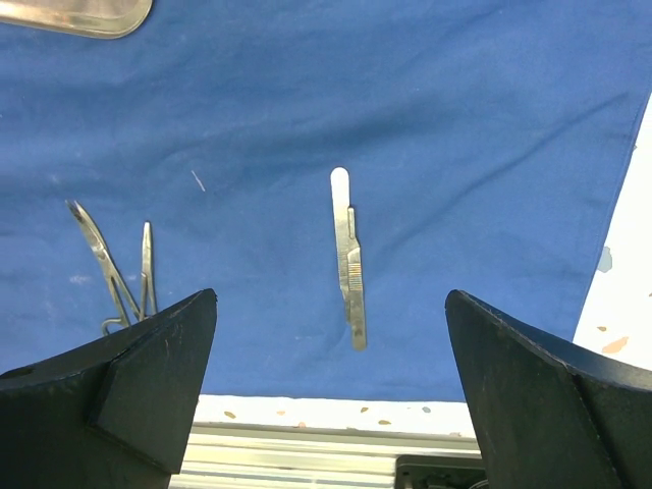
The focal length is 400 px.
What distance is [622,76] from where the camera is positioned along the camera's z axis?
0.714ft

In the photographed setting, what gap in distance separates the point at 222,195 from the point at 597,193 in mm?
239

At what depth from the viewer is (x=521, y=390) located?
90 millimetres

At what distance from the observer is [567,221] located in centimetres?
25.8

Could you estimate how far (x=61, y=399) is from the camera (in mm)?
65

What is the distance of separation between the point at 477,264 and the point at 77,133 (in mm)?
277

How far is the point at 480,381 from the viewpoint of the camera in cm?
11.6

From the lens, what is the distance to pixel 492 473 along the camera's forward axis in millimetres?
107

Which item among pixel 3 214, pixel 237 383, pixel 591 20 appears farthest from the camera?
pixel 237 383

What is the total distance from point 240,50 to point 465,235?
0.180 metres

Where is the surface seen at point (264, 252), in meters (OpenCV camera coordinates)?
(-0.050, 0.001, 0.289)

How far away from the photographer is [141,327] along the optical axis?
4.11 inches

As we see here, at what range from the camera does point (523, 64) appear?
216 millimetres

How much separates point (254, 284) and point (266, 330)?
4.4 cm

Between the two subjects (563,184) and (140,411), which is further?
(563,184)

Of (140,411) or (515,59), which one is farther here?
(515,59)

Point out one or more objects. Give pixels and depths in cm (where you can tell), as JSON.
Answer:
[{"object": "scalpel handle", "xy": [347, 256], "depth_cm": 28.5}, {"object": "ring-handled instruments", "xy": [117, 269]}, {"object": "tray", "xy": [71, 16], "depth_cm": 22.3}]

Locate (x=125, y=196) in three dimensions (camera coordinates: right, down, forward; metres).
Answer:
(-0.143, -0.038, 0.273)
